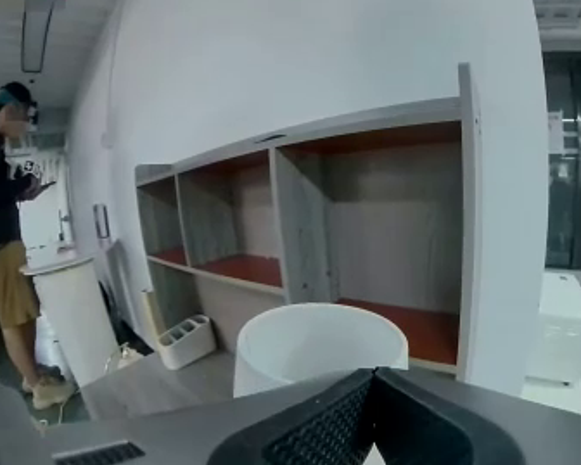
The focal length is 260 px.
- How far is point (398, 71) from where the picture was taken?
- I'd say 34.6 cm.
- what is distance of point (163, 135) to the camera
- 96.3 cm, roughly.
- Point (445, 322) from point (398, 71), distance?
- It comes to 40.3 cm.
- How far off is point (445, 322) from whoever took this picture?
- Depth: 33.3 cm.
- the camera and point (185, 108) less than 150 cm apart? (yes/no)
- Yes.
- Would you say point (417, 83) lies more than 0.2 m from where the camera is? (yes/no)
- Yes.
